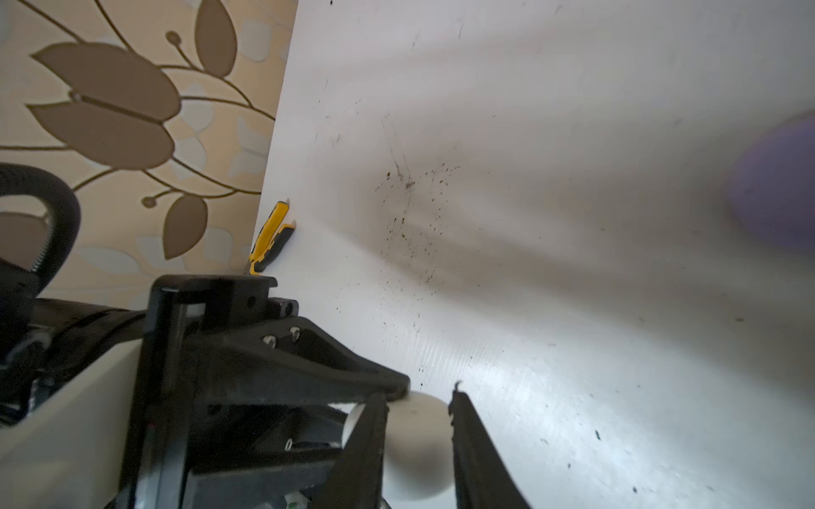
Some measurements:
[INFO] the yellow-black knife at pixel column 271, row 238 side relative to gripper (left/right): left
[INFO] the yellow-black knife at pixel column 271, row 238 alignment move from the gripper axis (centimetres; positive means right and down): (-22.5, 10.3)
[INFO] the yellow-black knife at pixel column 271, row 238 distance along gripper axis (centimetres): 34.7
